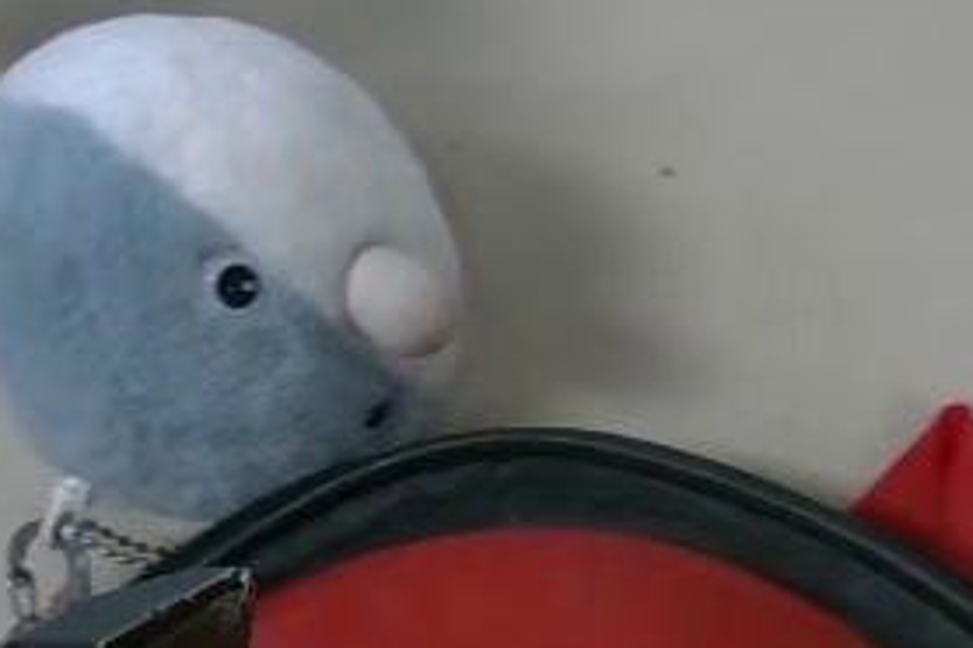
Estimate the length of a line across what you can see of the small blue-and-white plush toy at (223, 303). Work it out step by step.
True size ≈ 6.7 cm
Edge pixels: (108, 23), (295, 477)
Size in the image = √((295 - 108)² + (477 - 23)²) = 491 px
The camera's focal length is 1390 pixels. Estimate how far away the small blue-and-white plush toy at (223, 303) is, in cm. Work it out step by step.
Depth = focal length · true size / size in the image = 1390 · 6.7 / 491 = 19.0 cm
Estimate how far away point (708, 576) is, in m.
0.184
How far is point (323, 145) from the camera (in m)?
0.187
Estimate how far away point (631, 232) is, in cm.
23.3
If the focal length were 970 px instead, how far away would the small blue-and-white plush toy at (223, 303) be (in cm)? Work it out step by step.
Depth = focal length · true size / size in the image = 970 · 6.7 / 491 = 13.2 cm
